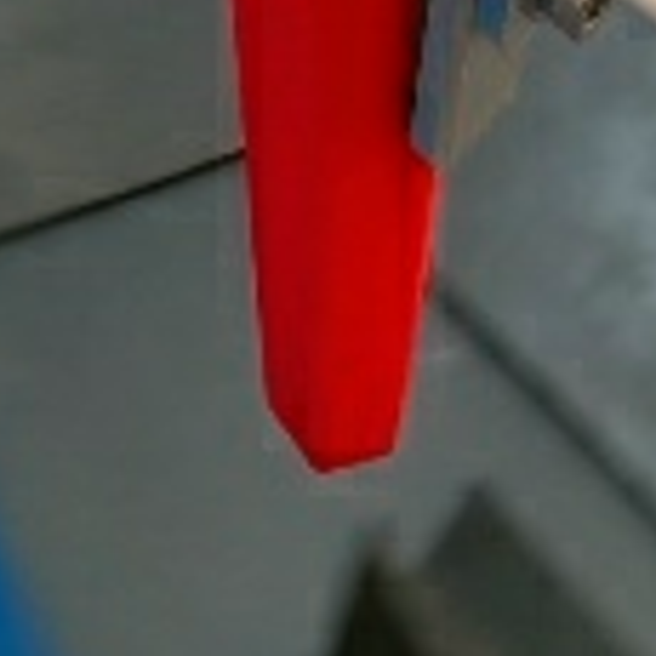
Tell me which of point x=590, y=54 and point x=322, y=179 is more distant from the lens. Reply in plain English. My answer is point x=590, y=54.
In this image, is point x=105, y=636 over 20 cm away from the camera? yes
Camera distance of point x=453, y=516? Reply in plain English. About 44.9 cm from the camera.
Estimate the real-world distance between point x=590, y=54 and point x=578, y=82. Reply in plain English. 1.8 cm or so.
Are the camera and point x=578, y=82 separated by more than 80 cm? no
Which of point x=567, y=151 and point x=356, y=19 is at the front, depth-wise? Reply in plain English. Pretty sure it's point x=356, y=19.
